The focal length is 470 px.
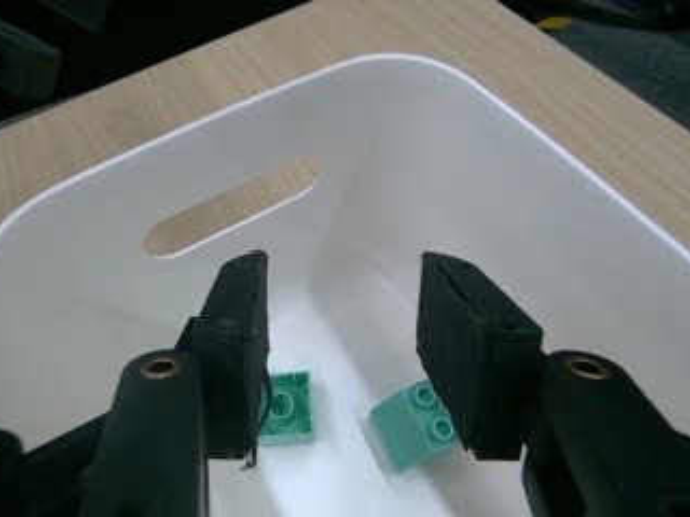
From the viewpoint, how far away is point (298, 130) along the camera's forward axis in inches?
7.31

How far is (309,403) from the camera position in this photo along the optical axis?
232mm

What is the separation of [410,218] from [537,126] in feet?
0.615

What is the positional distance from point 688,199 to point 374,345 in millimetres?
234

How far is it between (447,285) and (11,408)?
0.397 ft

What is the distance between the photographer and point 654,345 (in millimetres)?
155

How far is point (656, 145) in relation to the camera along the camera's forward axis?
35.2cm

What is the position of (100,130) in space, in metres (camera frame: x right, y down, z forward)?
(-0.201, -0.106, 0.367)

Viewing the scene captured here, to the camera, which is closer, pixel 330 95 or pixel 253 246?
pixel 330 95

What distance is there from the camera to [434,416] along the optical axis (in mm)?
221

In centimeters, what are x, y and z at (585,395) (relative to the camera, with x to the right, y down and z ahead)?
(3.2, 1.8, 6.5)

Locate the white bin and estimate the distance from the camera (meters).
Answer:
(535, 162), 0.161 meters

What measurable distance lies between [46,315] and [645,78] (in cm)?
157.0

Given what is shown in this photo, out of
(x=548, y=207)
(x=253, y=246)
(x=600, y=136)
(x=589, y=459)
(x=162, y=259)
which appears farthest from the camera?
(x=600, y=136)

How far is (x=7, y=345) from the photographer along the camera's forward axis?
0.431 ft

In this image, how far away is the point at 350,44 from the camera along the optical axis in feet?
1.367

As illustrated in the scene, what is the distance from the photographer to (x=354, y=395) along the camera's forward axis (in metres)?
0.256

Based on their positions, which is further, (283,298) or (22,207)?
(283,298)
